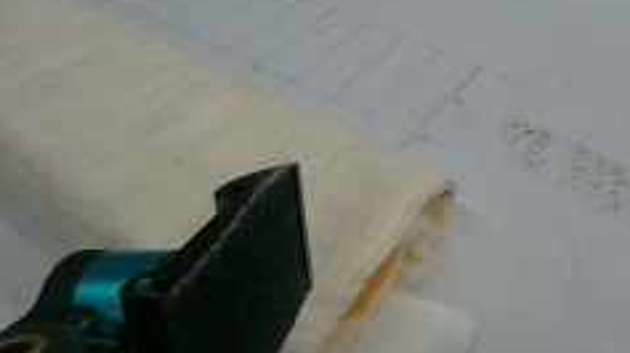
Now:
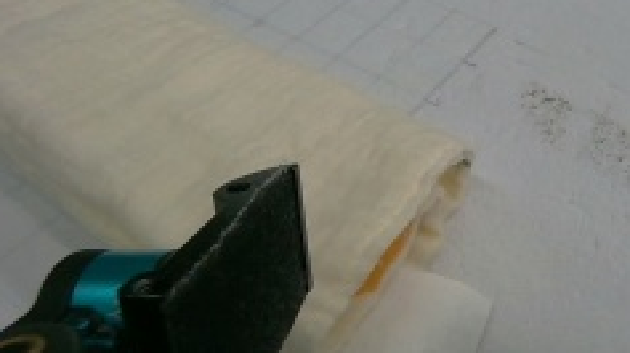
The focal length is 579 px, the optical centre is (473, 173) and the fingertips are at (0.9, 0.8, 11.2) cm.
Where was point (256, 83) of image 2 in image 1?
[253, 124]
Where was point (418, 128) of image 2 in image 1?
[405, 162]
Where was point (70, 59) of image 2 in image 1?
[81, 106]
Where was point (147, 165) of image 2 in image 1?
[152, 203]
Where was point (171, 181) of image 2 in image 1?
[174, 216]
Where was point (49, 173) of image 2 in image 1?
[60, 213]
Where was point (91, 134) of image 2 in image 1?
[101, 175]
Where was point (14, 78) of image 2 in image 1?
[31, 125]
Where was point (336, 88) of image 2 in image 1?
[329, 127]
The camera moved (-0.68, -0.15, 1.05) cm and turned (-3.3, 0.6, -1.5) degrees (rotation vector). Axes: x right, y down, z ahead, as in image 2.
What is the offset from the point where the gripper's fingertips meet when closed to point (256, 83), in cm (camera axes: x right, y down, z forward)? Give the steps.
In image 1: (253, 124)
Lens distortion: small, but the point shifts too little to triangulate reliably
Estimated depth ≈ 17.5 cm
Right of the camera = (x − centre x) × depth / focal length = (256 − 473) × 17.5 / 579 = -6.6 cm
Down from the camera = (y − centre y) × depth / focal length = (83 − 173) × 17.5 / 579 = -2.7 cm
Offset = (right, down, depth) − fingertips = (-6.6, -2.7, 17.5) − (0.9, 0.8, 11.2) = (-7.5, -3.5, 6.3) cm
Is that point where the fingertips would close? no
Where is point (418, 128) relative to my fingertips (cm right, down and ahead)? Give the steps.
In image 1: (405, 162)
Lens distortion: small
Without the rotation = (405, 162) rotated by (3.3, -0.6, 1.5) degrees = (399, 127)
Shift in x = 399 − 418 = -19 px
Pixels from centre = 399 − 473 = -74 px
Depth = (focal length × move right − pixels from centre × move ahead) / shift = (579 × (-0.68) − (-74) × 1.05) / (-19) = (-393.72 − (-77.7)) / (-19) = -316.02 / (-19) = 16.6 cm
Right of the camera = (x − centre x) × depth / focal length = (418 − 473) × 16.6 / 579 = -1.6 cm
Down from the camera = (y − centre y) × depth / focal length = (128 − 173) × 16.6 / 579 = -1.3 cm
Offset = (right, down, depth) − fingertips = (-1.6, -1.3, 16.6) − (0.9, 0.8, 11.2) = (-2.5, -2.1, 5.4) cm
Is that point where the fingertips would close? no
